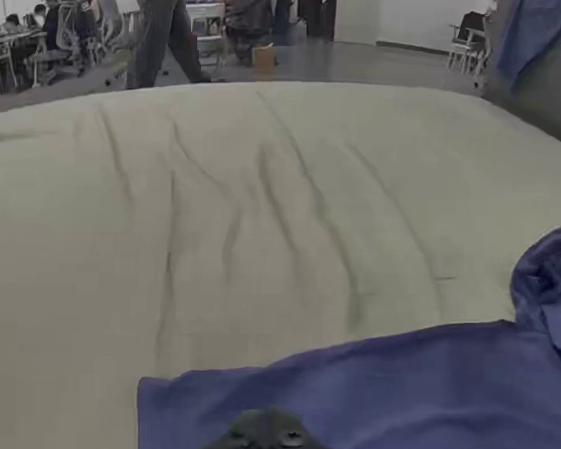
In terms of distance from the camera, does the spot at pixel (361,33) exceed the spot at pixel (416,363)? -> Yes.
So how far away from us is the spot at pixel (57,119) in this picture? -> 82.4 centimeters.
I want to know how far the spot at pixel (101,112) is from the camera. -> 84.8 centimeters.
the camera and the spot at pixel (420,191) less than 30 centimeters apart? -> No.
At what distance from the camera does the spot at pixel (407,196) appear? -> 53.9 centimeters.
distance from camera to the spot at pixel (115,69)? -> 382.2 centimeters.
What distance is there between the spot at pixel (57,119) and the spot at pixel (416,363)? -> 98.5 centimeters.
